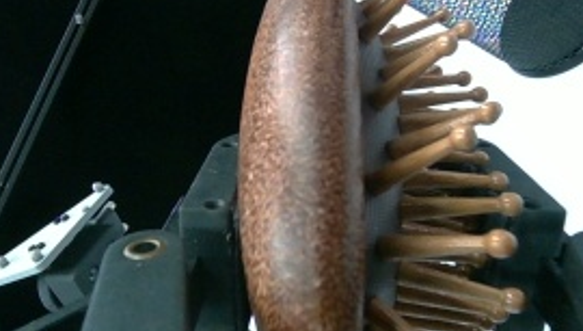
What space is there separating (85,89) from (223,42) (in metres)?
0.413

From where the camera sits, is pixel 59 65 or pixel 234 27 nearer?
pixel 59 65

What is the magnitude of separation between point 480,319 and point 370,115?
0.128ft

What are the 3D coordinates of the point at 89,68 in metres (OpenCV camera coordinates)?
(-0.525, -0.255, 1.233)

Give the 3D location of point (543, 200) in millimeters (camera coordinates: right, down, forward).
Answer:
(42, 6, 77)

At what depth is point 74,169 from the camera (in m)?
1.219

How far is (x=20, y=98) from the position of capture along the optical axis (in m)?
1.171

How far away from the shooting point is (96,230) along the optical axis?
0.284m

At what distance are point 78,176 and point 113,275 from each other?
1.267m

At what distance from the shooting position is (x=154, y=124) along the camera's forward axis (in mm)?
1311

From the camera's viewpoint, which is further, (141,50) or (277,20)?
(141,50)

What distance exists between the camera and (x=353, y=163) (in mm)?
62

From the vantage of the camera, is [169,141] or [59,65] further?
[169,141]

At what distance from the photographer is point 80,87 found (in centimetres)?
122.5

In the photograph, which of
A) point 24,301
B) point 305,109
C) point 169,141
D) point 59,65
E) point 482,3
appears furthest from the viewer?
point 169,141

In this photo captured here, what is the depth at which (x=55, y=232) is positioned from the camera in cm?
27.7

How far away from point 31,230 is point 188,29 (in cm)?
67.1

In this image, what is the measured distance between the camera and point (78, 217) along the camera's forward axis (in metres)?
0.282

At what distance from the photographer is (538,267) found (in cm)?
7.7

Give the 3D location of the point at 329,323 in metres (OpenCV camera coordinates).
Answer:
(0.005, 0.019, 0.058)

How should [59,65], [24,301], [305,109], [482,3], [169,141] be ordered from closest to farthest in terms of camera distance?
1. [305,109]
2. [482,3]
3. [24,301]
4. [59,65]
5. [169,141]

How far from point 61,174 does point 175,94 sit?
361 mm

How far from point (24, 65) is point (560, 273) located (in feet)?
4.362
